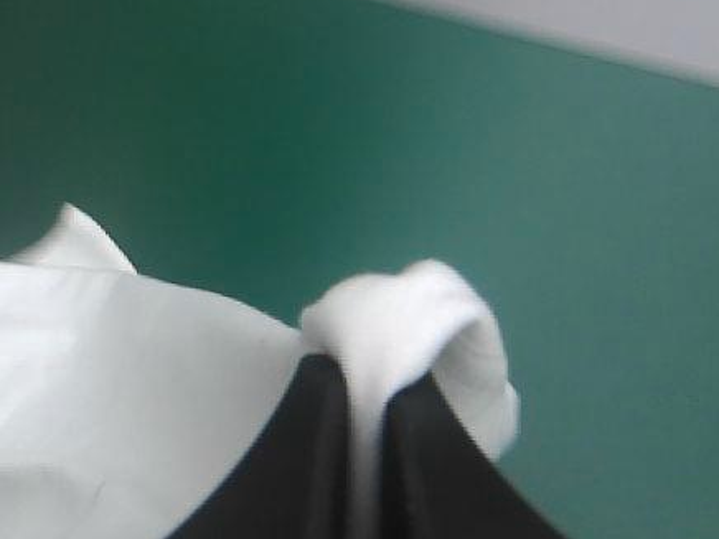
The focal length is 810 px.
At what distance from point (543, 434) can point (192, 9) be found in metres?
0.438

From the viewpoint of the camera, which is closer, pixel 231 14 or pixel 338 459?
pixel 338 459

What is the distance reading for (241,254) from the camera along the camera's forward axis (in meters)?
0.564

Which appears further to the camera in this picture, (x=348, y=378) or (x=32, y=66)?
(x=32, y=66)

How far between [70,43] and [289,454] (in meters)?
0.638

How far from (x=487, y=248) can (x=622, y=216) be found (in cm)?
10.0

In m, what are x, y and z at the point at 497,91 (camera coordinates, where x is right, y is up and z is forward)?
(0.108, 0.139, 0.628)

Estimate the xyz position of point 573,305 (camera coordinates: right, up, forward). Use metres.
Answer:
(0.141, -0.024, 0.543)

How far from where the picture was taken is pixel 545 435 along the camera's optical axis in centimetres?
50.5

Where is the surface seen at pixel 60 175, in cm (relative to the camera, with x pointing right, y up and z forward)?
(-21.9, 6.9, 59.3)

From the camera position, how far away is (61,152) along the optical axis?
602 mm

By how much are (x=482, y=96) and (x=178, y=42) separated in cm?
25.0

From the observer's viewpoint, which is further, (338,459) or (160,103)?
(160,103)

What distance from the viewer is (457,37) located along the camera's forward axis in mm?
655

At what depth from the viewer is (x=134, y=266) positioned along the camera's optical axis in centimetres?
55.9

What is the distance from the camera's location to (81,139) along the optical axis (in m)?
0.608

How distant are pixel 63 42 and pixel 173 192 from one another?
0.180 metres

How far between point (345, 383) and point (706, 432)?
456mm

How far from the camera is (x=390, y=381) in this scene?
0.109 meters

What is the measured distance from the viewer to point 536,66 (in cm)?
63.9

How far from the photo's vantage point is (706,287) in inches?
21.61
